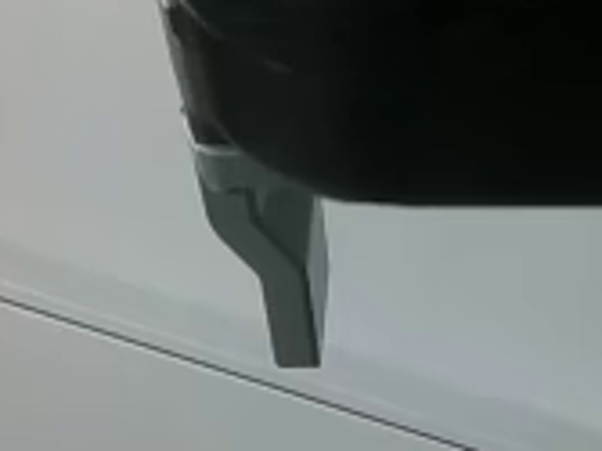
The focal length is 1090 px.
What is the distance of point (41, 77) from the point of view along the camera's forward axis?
5.013ft

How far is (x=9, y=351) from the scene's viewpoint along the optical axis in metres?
1.286

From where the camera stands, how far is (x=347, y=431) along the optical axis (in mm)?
1194

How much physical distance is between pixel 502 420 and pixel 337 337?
0.855ft

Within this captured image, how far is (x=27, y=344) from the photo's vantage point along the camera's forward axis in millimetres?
1281

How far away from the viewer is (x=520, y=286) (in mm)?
1377

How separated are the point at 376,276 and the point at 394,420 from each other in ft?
0.903

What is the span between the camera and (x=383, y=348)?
4.653 feet

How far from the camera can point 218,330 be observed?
1338 millimetres

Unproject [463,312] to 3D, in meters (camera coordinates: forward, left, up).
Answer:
(1.394, -0.208, -0.111)

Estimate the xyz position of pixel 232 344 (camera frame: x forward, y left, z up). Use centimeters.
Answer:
(128.1, 7.9, -13.8)

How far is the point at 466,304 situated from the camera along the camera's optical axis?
1.393m

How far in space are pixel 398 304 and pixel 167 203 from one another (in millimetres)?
336

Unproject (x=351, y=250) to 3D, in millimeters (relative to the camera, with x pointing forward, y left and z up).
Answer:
(1428, -65, -33)

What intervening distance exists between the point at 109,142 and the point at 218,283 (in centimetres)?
23.6

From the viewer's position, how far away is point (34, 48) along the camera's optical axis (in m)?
1.530
